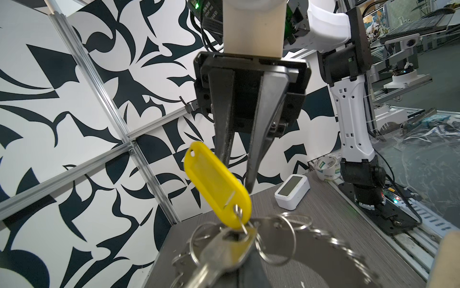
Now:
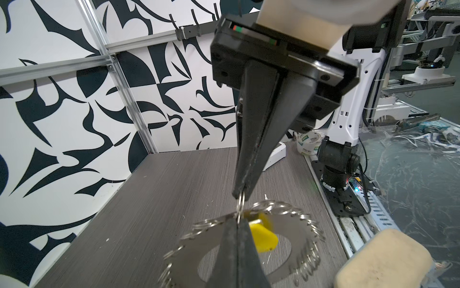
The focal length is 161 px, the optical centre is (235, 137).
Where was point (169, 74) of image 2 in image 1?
[183, 142]
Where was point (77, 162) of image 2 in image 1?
[109, 252]
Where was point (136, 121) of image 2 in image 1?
[157, 194]
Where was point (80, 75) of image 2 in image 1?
[108, 165]
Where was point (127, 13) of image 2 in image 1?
[143, 105]
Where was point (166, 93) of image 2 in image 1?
[182, 160]
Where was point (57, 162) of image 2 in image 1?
[92, 257]
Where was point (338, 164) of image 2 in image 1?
[364, 180]
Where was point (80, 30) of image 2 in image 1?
[106, 128]
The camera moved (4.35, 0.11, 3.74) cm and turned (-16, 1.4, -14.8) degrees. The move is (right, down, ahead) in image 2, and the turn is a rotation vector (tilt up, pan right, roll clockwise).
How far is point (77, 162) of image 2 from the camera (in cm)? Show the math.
Same point in image 1: (109, 252)
Lens distortion: small, but non-square pixels can throw off triangulation
Depth ≈ 52.2 cm
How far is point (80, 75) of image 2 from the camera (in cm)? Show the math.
Same point in image 1: (108, 165)
Lens distortion: small
Corrected for the turn = (108, 165) rotated by (16, -1.4, 14.8) degrees = (102, 85)
Shift in x = 102 - 80 = 22 px
Pixels from centre = 102 - 235 = -133 px
Depth = (focal length * move right - pixels from centre * move ahead) / shift = (161 * 4.35 - (-133) * 3.74) / 22 = (700.35 - (-497.42)) / 22 = 1197.77 / 22 = 54.4 cm
